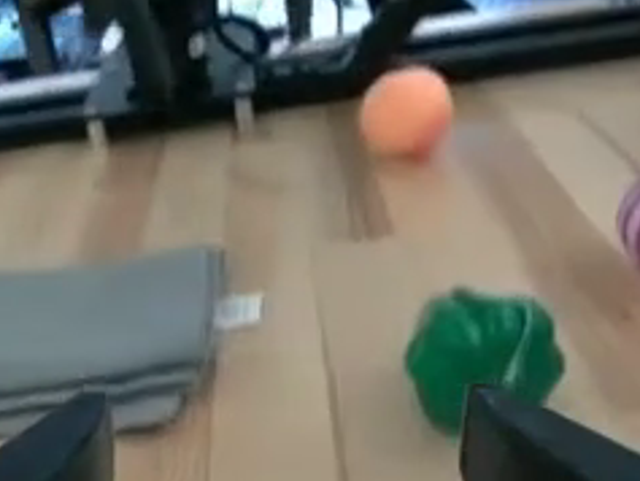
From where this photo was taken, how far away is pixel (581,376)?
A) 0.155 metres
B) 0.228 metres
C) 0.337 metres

C

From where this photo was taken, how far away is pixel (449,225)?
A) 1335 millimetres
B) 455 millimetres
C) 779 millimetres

B

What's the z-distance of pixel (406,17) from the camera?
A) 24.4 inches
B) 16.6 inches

A

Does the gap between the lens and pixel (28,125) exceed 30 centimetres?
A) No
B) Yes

B

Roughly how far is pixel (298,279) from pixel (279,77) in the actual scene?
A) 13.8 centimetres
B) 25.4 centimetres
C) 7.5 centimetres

B

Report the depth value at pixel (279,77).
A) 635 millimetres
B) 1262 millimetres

A

